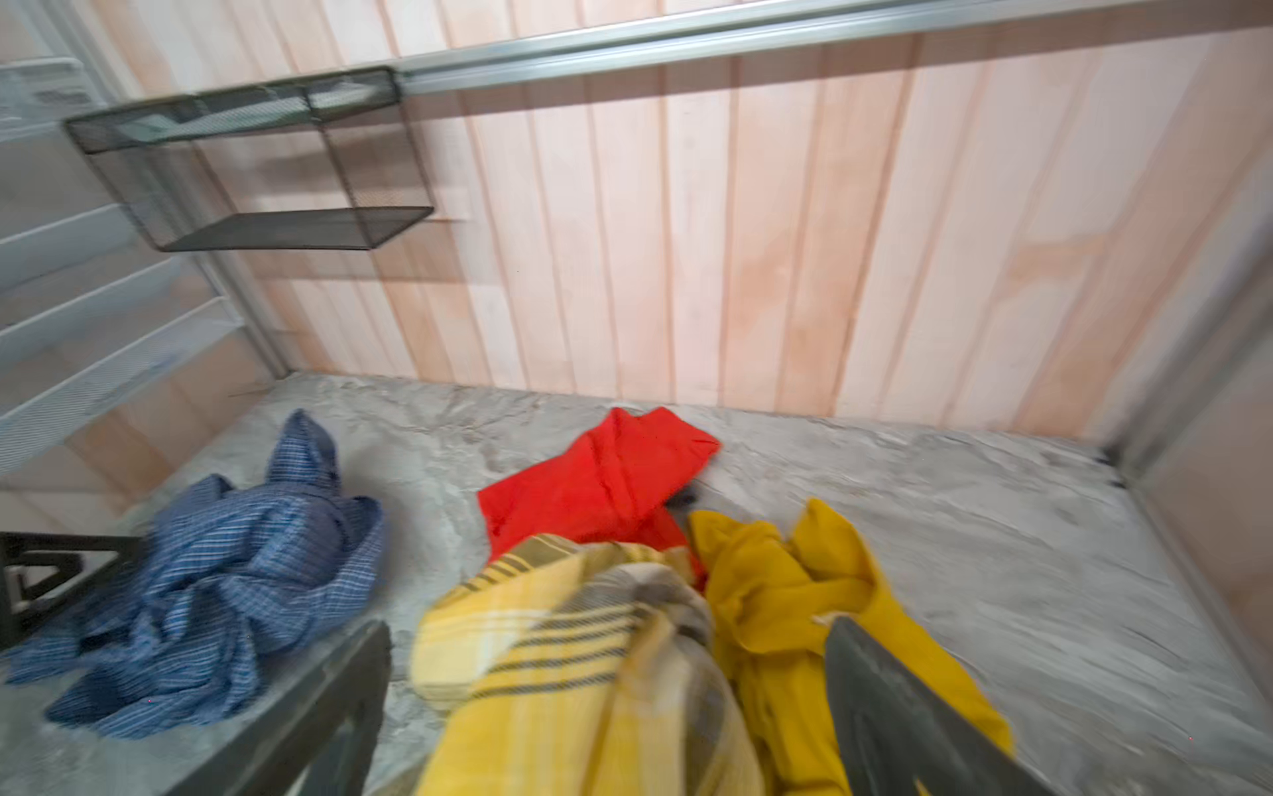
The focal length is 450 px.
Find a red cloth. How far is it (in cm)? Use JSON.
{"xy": [590, 495], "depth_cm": 40.5}
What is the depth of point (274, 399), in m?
0.72
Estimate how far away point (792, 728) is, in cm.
26.0
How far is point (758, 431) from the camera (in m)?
0.54
